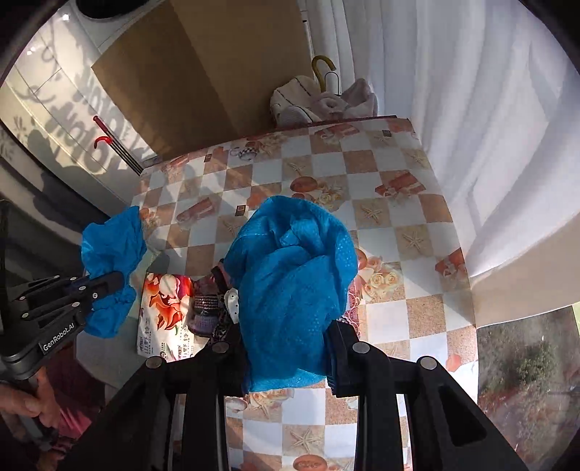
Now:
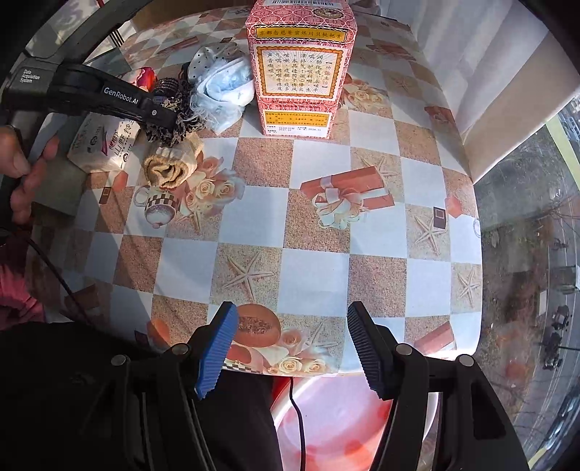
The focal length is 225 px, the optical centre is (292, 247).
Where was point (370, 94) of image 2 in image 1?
[384, 275]
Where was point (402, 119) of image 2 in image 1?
[413, 295]
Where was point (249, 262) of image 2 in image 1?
[305, 434]
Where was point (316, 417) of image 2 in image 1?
out of view
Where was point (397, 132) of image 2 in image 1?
[409, 312]
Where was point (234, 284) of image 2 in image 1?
[297, 445]
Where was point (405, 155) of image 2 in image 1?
[413, 336]
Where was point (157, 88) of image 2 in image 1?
[200, 308]
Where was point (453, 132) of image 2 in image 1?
[462, 279]
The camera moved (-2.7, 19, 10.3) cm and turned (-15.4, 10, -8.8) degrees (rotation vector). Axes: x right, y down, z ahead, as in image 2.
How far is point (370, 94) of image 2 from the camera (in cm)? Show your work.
Match in image 1: (384, 275)
Lens distortion: too large to triangulate
Estimated depth ≈ 25.4 cm
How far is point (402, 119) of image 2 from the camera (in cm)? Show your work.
Match in image 1: (413, 295)
Lens distortion: too large to triangulate
Estimated depth ≈ 24.9 cm
